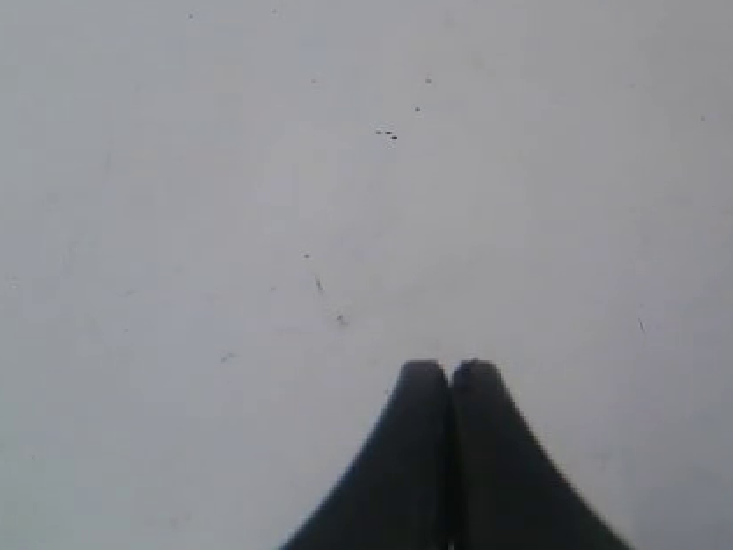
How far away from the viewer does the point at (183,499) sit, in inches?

Approx. 10.2 inches

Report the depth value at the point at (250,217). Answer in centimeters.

Approx. 31.7 centimeters

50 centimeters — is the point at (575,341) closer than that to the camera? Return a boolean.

True

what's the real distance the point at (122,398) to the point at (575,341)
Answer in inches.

Approx. 5.6 inches

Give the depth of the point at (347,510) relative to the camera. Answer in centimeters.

Approx. 8.2 centimeters

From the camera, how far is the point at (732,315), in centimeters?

Approx. 26.0 centimeters

